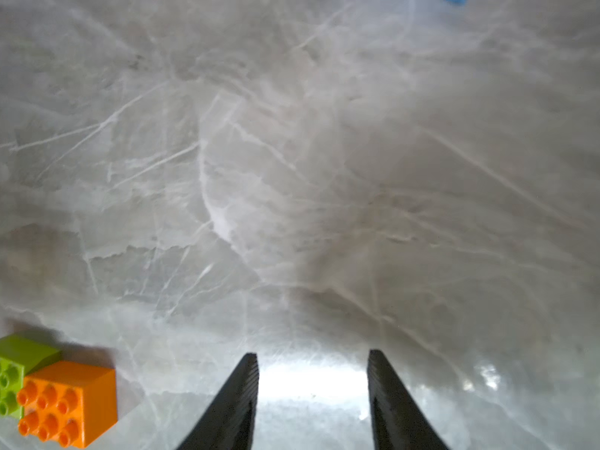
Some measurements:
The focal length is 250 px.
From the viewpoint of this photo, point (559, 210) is 0.095 metres away.
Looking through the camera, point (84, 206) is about 0.164 metres away.
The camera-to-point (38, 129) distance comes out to 0.173 metres.
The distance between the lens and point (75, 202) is 0.166 metres.
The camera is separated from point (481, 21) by 0.100 metres.
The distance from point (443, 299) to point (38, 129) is 0.262 metres.
